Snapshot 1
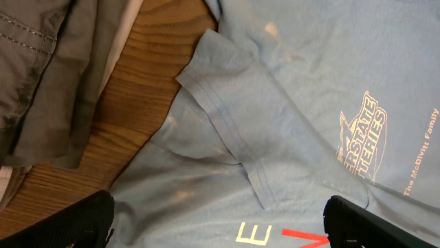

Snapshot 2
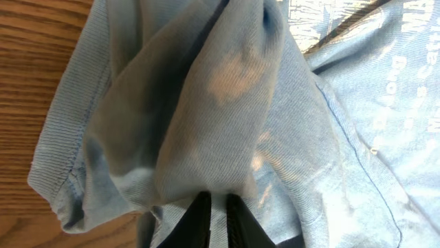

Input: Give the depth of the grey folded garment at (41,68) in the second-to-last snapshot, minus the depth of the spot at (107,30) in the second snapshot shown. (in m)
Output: 0.030 m.
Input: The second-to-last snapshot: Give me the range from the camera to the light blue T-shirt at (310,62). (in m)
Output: 0.211 m.
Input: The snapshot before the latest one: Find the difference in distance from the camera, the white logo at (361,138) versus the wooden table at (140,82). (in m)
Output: 0.037 m.
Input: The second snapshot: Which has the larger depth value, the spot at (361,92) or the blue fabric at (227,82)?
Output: The spot at (361,92).
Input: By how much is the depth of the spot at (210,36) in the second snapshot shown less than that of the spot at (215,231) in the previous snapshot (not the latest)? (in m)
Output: 0.133 m.
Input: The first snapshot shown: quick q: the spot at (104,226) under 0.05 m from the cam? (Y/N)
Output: N.
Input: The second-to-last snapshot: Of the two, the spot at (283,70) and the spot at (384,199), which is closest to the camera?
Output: The spot at (283,70).
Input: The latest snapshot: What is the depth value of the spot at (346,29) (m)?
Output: 0.104 m.
